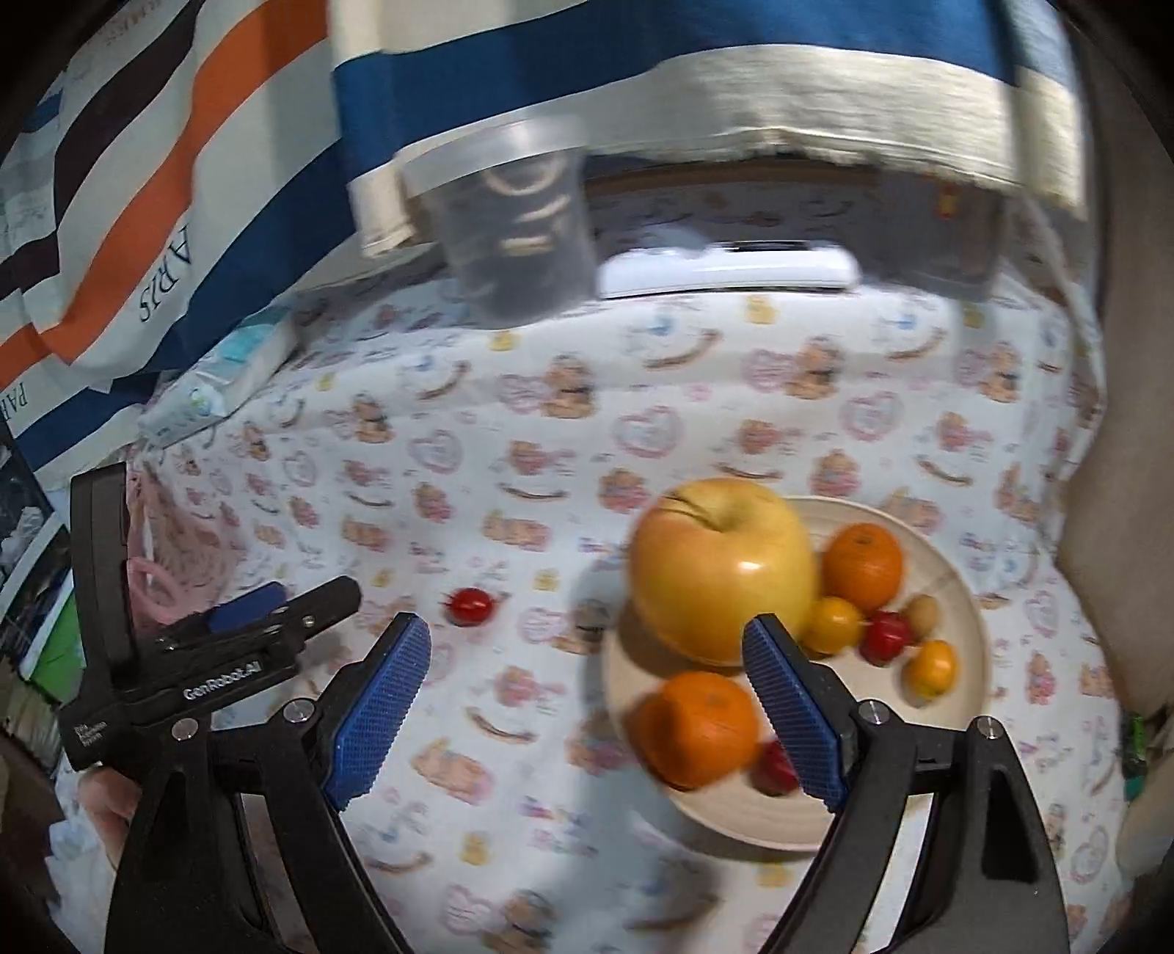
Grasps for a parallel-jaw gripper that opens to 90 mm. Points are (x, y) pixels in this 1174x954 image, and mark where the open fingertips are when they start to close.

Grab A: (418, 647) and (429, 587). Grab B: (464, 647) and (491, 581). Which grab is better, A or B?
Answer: B

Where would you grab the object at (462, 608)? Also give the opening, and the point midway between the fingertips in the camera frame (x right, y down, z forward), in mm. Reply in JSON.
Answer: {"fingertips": [[423, 623], [531, 599]], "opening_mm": 73, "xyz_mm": [-69, 72, 265]}

